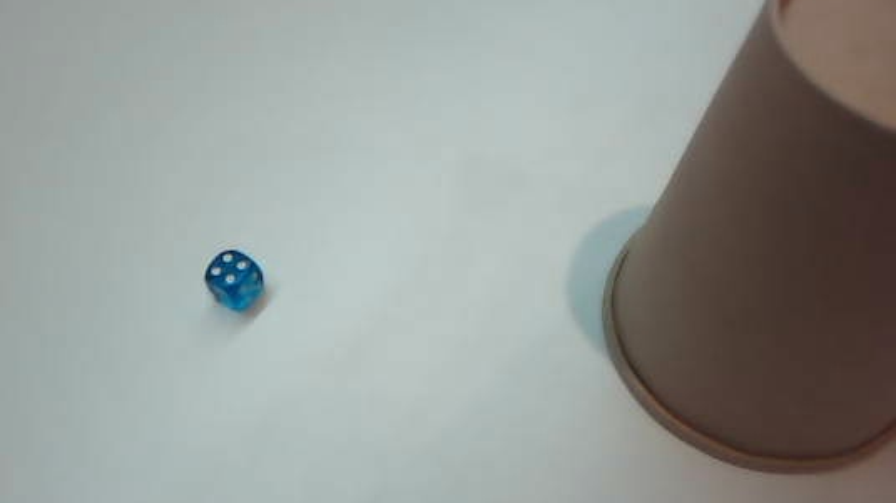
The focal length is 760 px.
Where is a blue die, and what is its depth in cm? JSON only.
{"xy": [233, 276], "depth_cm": 20.0}
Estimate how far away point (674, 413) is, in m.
0.178
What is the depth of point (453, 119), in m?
0.238
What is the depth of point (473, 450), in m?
0.181
